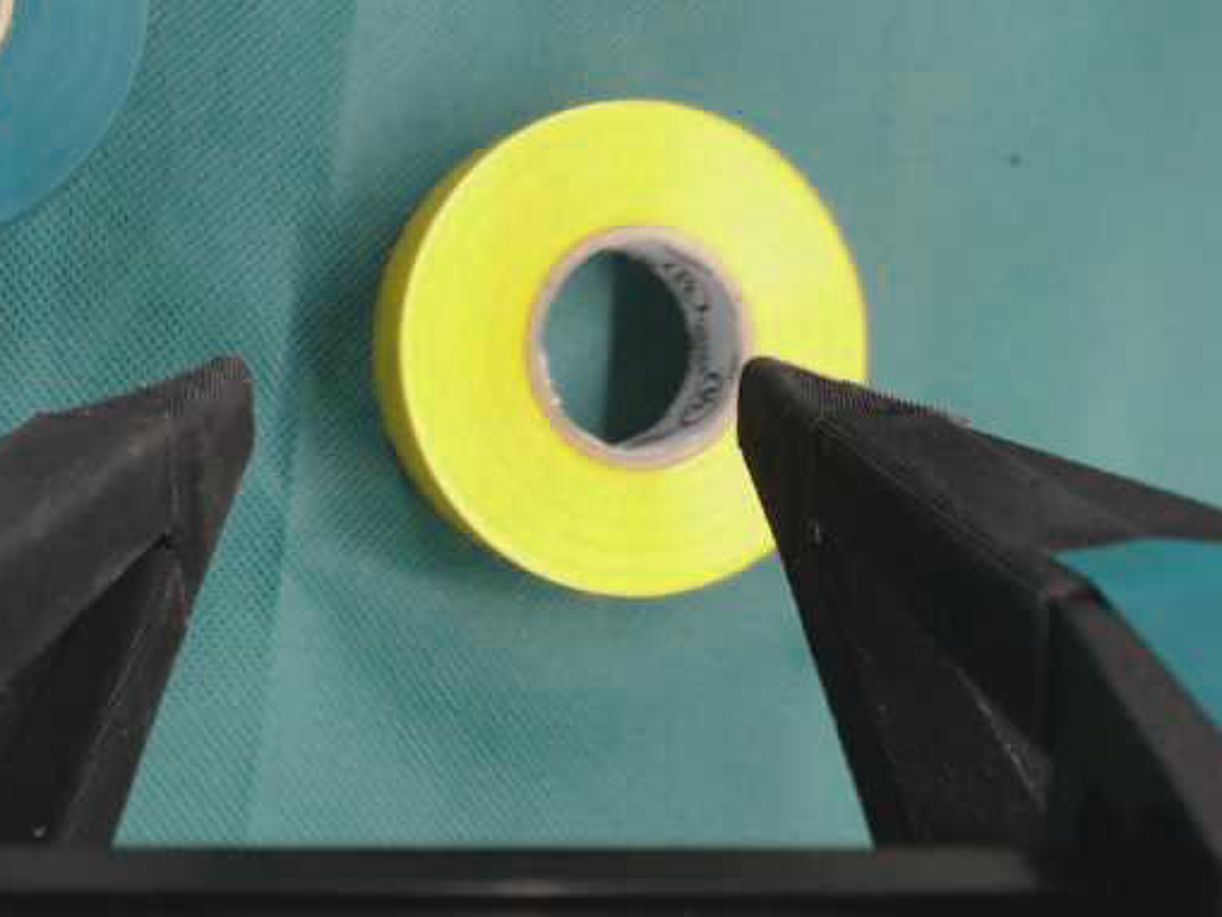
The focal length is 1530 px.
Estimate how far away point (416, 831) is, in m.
0.237
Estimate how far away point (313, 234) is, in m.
0.234
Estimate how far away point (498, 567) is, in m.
0.241
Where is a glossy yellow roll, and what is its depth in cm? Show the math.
Position in the image: (656, 183)
Opposite edges: (499, 551), (732, 123)
Apparent size = sqrt((732 - 499)**2 + (551 - 123)**2) = 487 px
Physical size ~ 7.4 cm
Distance = focal length * physical size / apparent size = 1530 * 7.4 / 487 = 23.2 cm
